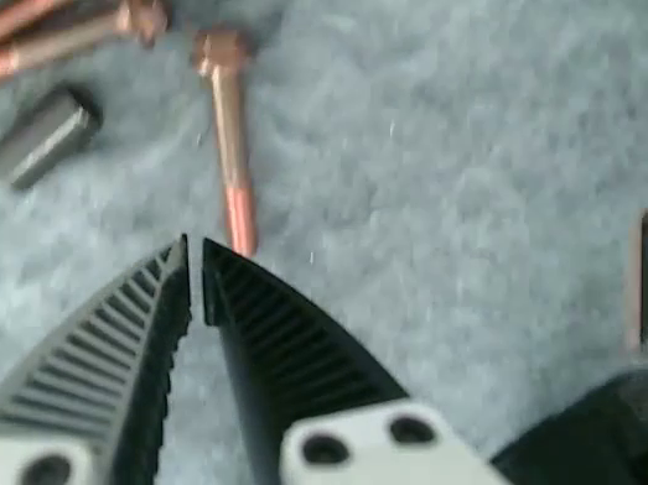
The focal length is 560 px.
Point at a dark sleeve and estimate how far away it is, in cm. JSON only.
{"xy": [40, 139], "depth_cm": 17.2}
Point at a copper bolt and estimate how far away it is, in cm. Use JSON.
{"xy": [226, 126], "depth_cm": 17.1}
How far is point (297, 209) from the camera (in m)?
0.186
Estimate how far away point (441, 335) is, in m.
0.203
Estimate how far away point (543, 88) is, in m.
0.167
